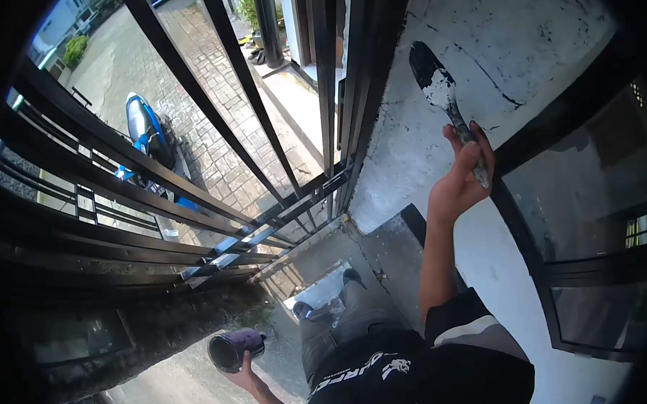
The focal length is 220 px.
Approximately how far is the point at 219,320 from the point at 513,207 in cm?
167.3

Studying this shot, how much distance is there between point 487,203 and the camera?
919mm

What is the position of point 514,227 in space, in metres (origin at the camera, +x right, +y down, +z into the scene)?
(0.897, 0.113, 0.751)

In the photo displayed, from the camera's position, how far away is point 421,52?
215 mm

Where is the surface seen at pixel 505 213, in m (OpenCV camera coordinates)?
(0.871, 0.047, 0.802)

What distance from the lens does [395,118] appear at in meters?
0.528

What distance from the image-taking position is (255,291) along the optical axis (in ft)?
6.325

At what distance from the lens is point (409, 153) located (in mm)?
562

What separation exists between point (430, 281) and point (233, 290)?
1.598m

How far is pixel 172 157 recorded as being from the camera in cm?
180.2

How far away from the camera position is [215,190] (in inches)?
81.74

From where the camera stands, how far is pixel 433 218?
26.0 cm

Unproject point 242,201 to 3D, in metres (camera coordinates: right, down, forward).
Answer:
(-0.780, -0.009, 2.041)

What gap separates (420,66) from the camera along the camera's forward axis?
22.6 cm

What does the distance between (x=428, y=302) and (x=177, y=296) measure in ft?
3.561
